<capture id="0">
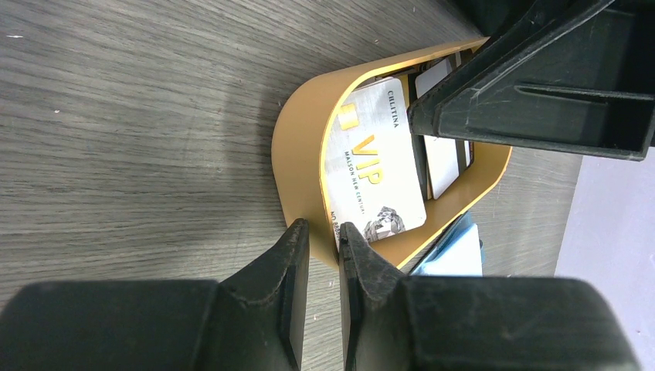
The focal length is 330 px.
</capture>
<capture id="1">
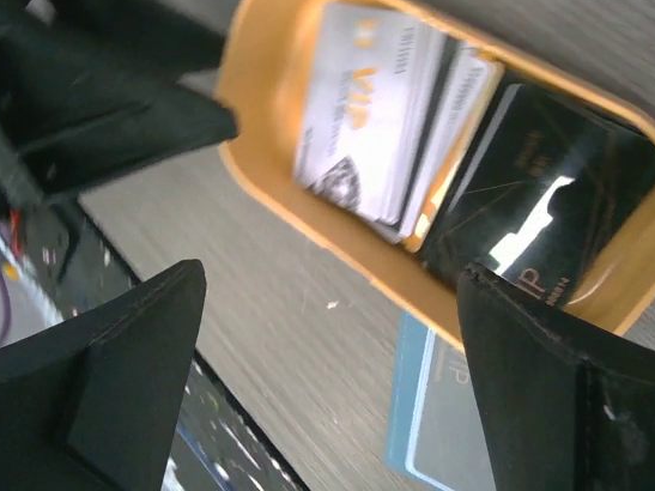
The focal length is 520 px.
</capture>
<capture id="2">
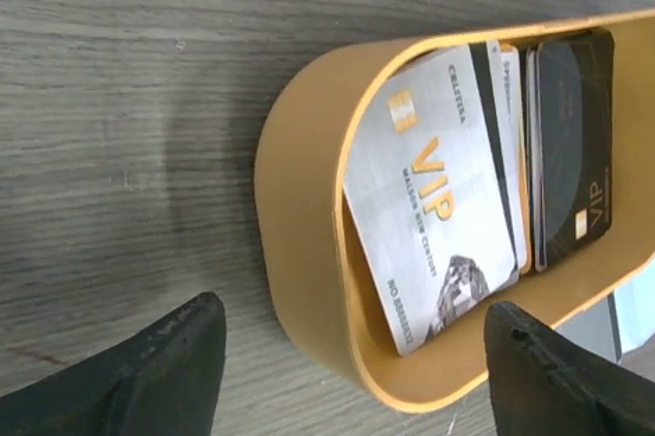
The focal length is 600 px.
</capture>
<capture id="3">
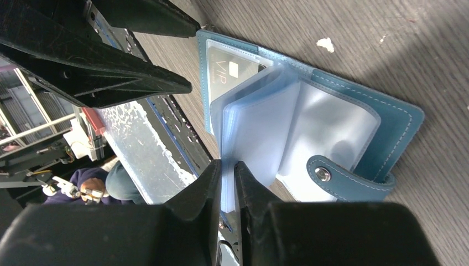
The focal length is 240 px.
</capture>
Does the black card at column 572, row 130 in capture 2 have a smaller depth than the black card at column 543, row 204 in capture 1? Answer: No
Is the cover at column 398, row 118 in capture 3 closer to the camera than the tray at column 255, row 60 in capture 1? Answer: Yes
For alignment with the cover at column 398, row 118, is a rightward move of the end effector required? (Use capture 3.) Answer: Yes
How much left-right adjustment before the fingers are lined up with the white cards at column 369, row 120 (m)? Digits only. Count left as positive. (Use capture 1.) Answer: -0.017
